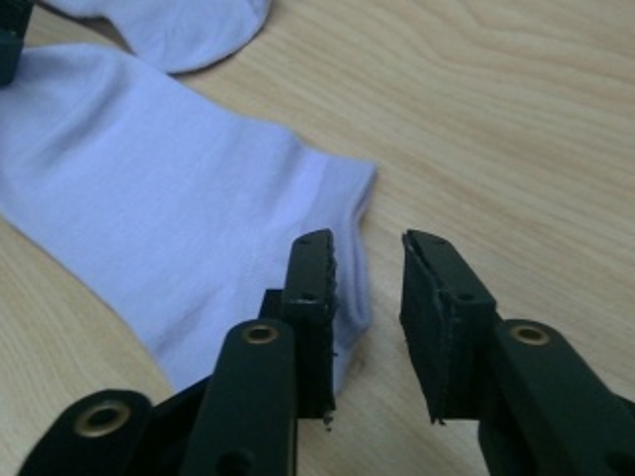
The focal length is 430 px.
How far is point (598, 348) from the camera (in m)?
0.118
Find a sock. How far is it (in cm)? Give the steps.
Pixel: (165, 191)
Edge pixels: (122, 317), (217, 105)
Size in pixels = √((217 − 122)² + (317 − 105)²) = 232 px
True size ≈ 8.6 cm
Distance = focal length × true size / size in pixels = 430 × 8.6 / 232 = 15.9 cm
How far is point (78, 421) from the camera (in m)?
0.054
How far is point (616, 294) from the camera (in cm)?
12.4
